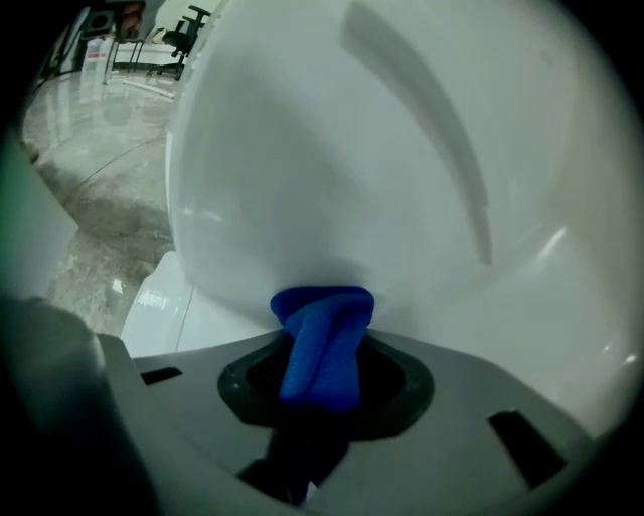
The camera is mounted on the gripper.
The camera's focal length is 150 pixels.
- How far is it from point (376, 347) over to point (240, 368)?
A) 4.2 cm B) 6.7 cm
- B)
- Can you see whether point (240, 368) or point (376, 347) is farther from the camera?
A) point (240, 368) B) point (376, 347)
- B)
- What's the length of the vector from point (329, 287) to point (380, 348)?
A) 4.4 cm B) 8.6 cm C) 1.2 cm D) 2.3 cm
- A)
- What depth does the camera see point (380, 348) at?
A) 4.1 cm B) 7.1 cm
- B)
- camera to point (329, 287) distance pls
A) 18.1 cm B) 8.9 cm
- B)
